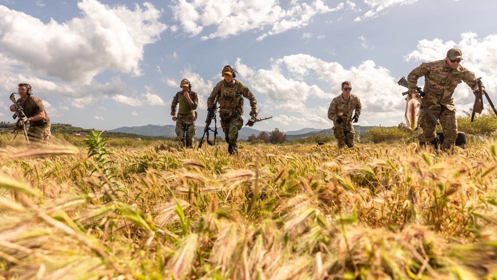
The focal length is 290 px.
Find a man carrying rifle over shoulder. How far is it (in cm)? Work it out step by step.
Location: (441, 95)
Edges: (442, 148), (450, 49)
Size in the image = √((450 - 442)² + (148 - 49)²) = 99 px
Real size ≈ 158.3 cm
Distance = focal length × real size / size in the image = 290 × 158.3 / 99 = 463.7 cm
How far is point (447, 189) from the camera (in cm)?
167.5
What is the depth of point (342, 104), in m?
6.230
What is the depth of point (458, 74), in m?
4.510
